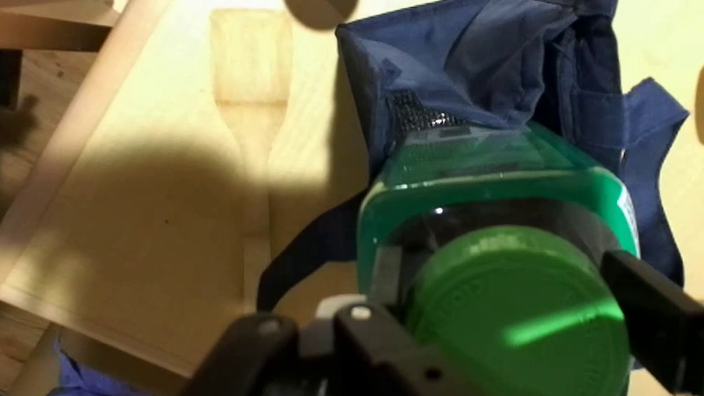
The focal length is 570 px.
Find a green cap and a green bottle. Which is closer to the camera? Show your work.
Green cap: at (514, 307), depth: about 13.5 cm
Green bottle: at (501, 206), depth: about 16.6 cm
Comparison: 13.5 < 16.6
Answer: green cap
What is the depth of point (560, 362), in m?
0.137
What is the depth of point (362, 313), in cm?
12.1
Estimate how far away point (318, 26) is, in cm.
46.1
